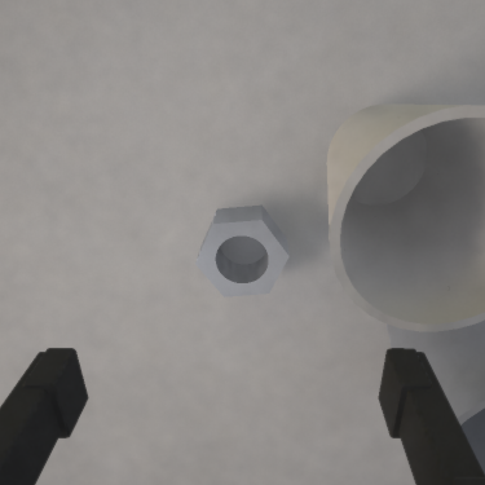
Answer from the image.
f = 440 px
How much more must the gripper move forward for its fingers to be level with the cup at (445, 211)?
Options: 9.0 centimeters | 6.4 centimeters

6.4 centimeters

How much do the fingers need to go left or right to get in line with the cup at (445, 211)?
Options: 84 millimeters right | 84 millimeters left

84 millimeters right

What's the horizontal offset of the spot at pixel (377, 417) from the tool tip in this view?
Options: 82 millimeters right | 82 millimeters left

82 millimeters right

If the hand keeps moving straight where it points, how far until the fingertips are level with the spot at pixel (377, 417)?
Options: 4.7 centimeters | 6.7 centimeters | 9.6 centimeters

9.6 centimeters

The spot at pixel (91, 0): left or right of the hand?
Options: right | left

left

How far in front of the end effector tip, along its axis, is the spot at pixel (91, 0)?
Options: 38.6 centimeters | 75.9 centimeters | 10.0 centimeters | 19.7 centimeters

10.0 centimeters

